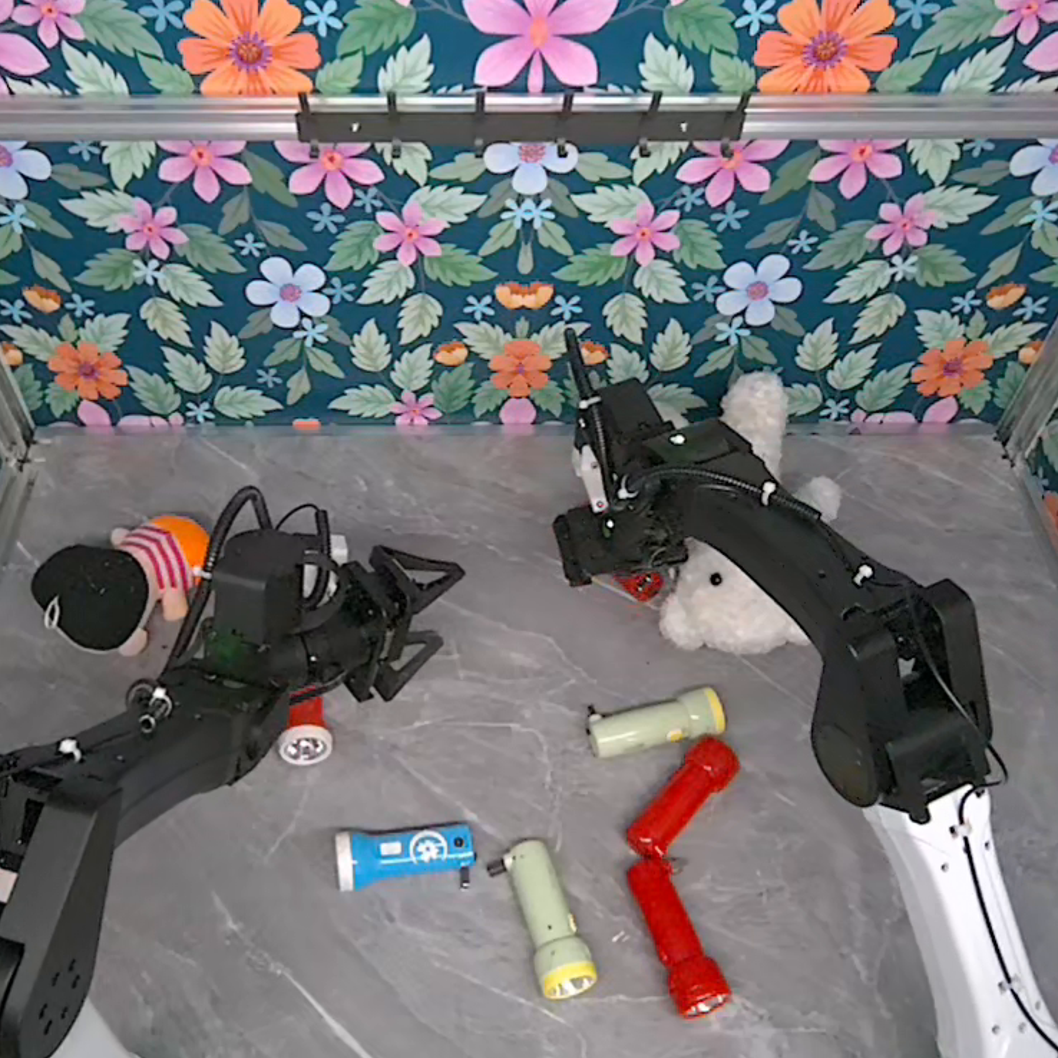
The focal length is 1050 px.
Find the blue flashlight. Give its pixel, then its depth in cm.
(357, 856), 86.6 cm
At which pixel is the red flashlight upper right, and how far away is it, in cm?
(710, 766), 92.6 cm
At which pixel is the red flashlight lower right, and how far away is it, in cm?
(698, 985), 81.0 cm
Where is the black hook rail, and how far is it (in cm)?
(393, 129), 93.8 cm
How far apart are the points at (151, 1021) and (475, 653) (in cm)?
42.7
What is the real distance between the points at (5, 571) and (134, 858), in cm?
37.5
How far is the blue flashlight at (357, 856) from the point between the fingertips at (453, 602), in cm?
22.3
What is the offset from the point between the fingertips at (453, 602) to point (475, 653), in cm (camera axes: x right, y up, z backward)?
2.0, -6.0, -15.2
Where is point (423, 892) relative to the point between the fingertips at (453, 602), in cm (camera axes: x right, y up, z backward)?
-2.5, -24.5, 0.1
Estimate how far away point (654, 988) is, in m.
0.833
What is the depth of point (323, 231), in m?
1.058
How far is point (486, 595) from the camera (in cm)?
108.2
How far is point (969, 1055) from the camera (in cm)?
66.0
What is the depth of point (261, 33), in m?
0.900
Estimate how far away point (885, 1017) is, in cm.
82.7
